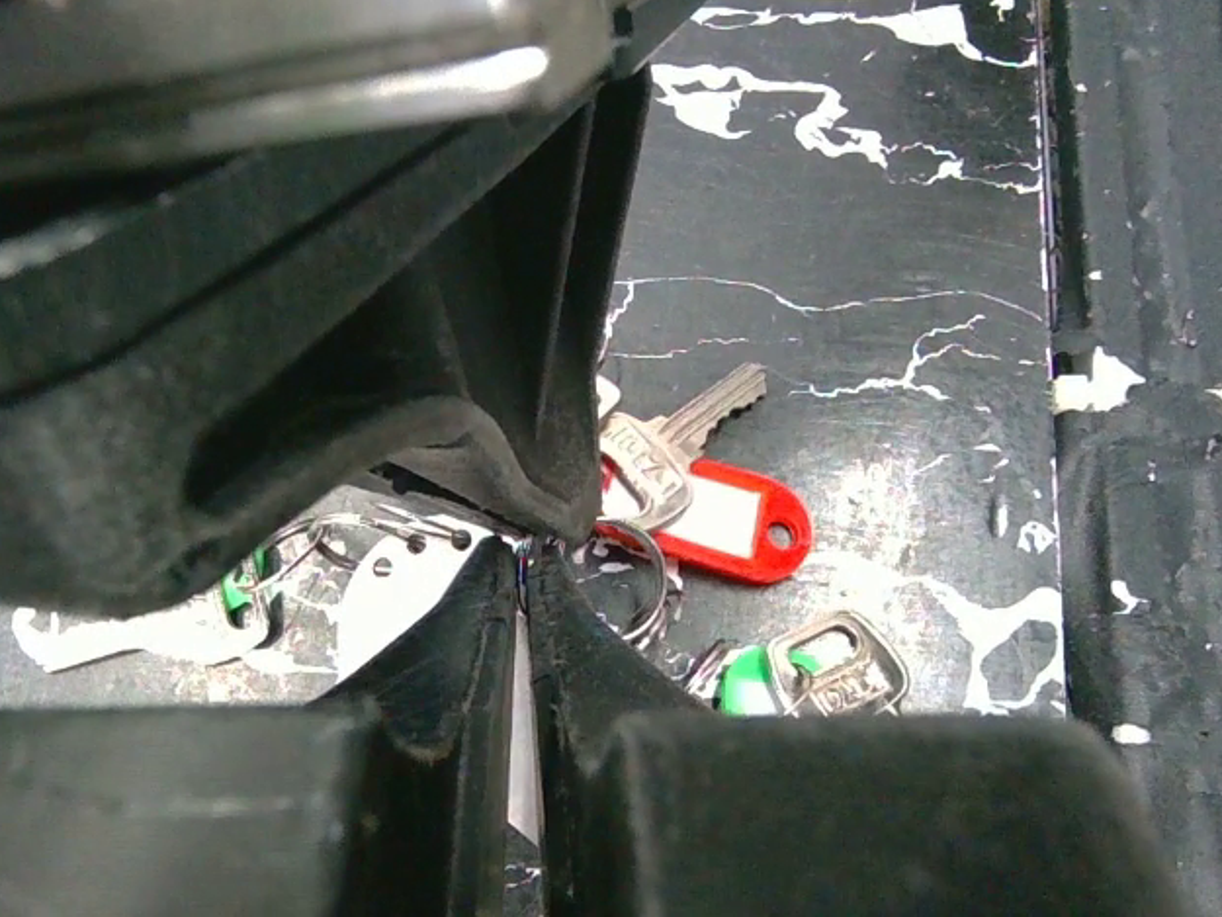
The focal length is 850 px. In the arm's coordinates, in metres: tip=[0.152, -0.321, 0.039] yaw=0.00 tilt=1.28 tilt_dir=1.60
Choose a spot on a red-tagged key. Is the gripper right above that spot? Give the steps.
Red-tagged key: pixel (741, 534)
Where the gripper would land: (520, 556)
Gap right in the image ≈ 0.041 m
Gap up in the image ≈ 0.009 m
Image right, in the arm's axes = (cos(yaw), sin(yaw)) = (cos(0.00), sin(0.00)) = (1.000, 0.000)
Image up, in the arm's axes = (-sin(yaw), cos(yaw)) = (0.000, 1.000)
Move = gap right × image right + gap up × image up = 0.041 × (1.000, 0.000) + 0.009 × (0.000, 1.000) = (0.041, 0.009) m
Target = tip + move = (0.152, -0.321) + (0.041, 0.009) = (0.193, -0.312) m
Length of the move = √(0.041² + 0.009²) = 0.042 m
Lined up (within 0.02 m)? 0.042 ≥ 0.02, so no
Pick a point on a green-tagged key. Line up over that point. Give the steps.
Green-tagged key: pixel (747, 681)
Where the gripper would land: (520, 556)
Gap right in the image ≈ 0.040 m
Gap up in the image ≈ -0.019 m
Image right, in the arm's axes = (cos(yaw), sin(yaw)) = (cos(0.00), sin(0.00)) = (1.000, 0.000)
Image up, in the arm's axes = (-sin(yaw), cos(yaw)) = (0.000, 1.000)
Move = gap right × image right + gap up × image up = 0.040 × (1.000, 0.000) + (-0.019) × (0.000, 1.000) = (0.040, -0.019) m
Target = tip + move = (0.152, -0.321) + (0.040, -0.019) = (0.192, -0.340) m
Length of the move = √(0.040² + (-0.019)²) = 0.044 m
Already lined up (within 0.02 m)? 0.044 ≥ 0.02, so no
